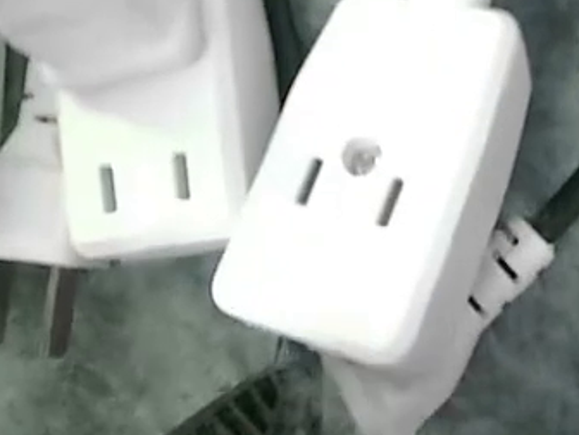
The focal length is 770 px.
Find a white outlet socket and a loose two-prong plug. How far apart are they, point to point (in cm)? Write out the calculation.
White outlet socket: at (379, 175), depth ≈ 10.0 cm
Loose two-prong plug: at (11, 209), depth ≈ 12.6 cm
Gap in the image plane ≈ 6.0 cm
Depth gap = 12.6 - 10.0 = 2.6 cm
Distance = √(gap in the image plane² + depth gap²) = √(6.0² + 2.6²) = 6.5 cm
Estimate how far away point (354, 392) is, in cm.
11.5
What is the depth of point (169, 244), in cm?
10.9
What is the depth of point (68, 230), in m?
0.124
